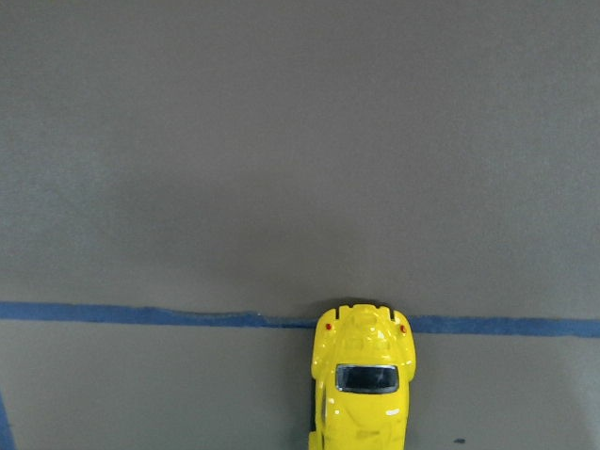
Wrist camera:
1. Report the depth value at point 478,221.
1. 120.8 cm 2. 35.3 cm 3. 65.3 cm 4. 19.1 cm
4.
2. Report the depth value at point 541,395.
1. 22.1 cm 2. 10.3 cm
1.
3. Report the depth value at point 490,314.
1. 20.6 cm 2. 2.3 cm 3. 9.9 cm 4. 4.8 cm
1.
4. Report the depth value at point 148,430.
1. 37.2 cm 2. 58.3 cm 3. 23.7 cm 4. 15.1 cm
3.
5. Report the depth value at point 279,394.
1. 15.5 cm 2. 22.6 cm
2.
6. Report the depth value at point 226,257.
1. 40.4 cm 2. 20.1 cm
2.
